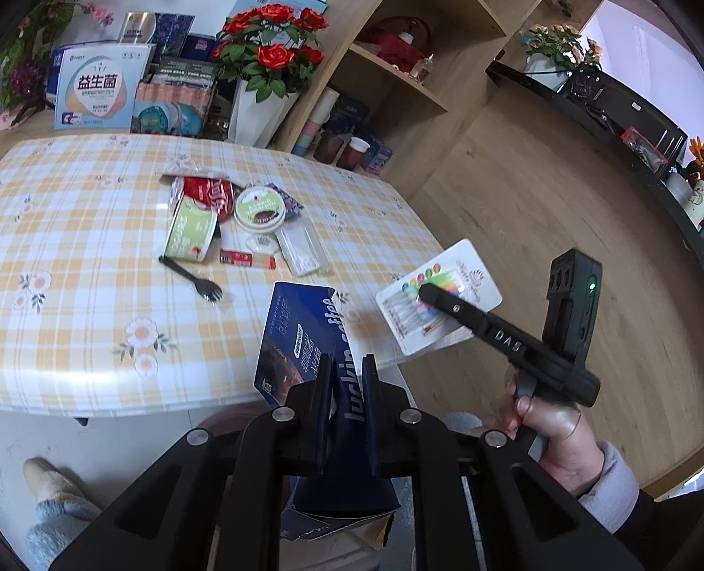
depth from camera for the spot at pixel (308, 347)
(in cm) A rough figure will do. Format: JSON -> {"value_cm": 15}
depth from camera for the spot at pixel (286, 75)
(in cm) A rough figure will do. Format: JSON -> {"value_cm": 52}
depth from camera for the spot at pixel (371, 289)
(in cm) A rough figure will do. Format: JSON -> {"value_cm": 50}
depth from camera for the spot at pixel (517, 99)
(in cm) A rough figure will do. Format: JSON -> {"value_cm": 66}
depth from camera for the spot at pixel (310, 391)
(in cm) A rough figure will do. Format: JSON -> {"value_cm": 9}
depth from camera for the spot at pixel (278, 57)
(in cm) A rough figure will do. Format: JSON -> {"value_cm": 43}
